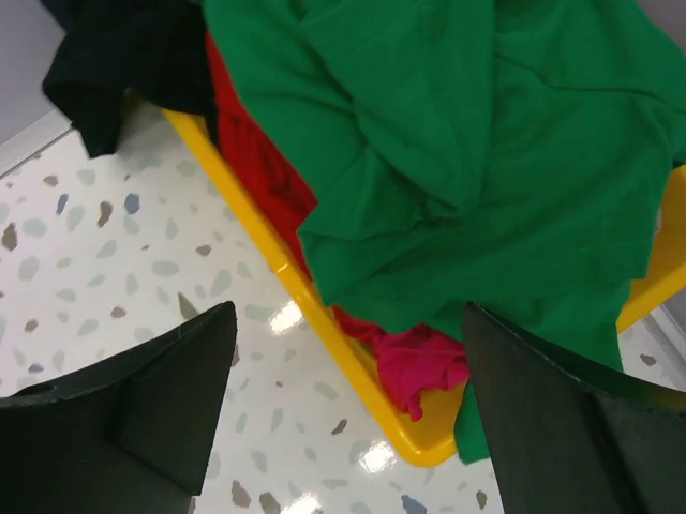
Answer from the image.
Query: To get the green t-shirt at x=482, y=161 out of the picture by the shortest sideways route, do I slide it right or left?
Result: Right
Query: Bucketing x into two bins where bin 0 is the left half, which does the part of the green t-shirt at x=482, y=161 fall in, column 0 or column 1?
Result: Column 1
